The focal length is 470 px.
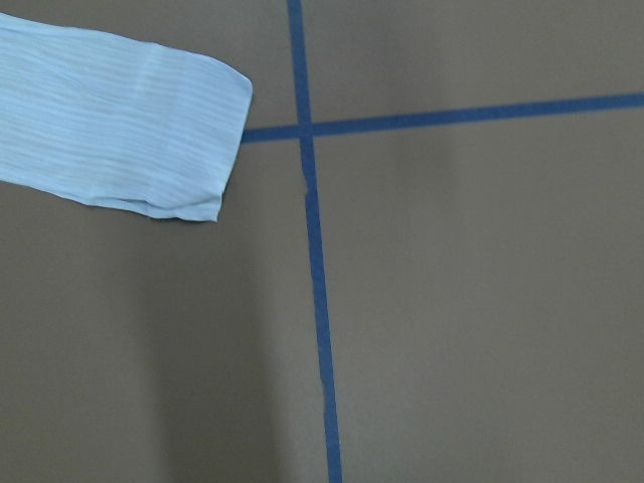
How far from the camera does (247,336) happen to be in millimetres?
340

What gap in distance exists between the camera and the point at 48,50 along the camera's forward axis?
33.3 cm

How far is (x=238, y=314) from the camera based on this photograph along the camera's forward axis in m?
0.339

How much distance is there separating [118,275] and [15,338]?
3.56 inches

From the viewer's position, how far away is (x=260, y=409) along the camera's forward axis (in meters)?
0.341

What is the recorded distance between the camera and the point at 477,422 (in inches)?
13.42

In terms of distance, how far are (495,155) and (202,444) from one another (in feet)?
0.982

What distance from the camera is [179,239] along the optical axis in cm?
33.8

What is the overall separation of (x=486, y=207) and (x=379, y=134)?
0.306 feet

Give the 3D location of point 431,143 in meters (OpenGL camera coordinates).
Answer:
(0.077, 0.069, -0.333)

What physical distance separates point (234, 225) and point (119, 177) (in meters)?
0.089

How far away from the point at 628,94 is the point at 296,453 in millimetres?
354

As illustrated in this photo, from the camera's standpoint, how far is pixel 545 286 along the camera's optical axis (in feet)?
1.107

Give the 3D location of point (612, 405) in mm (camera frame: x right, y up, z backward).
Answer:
(212, -121, -340)

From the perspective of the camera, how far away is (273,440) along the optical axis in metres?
0.342

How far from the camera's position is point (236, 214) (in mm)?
337

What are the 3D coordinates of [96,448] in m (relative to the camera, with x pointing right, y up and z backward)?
(-0.168, -0.154, -0.343)

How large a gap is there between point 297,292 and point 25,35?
26.9 centimetres
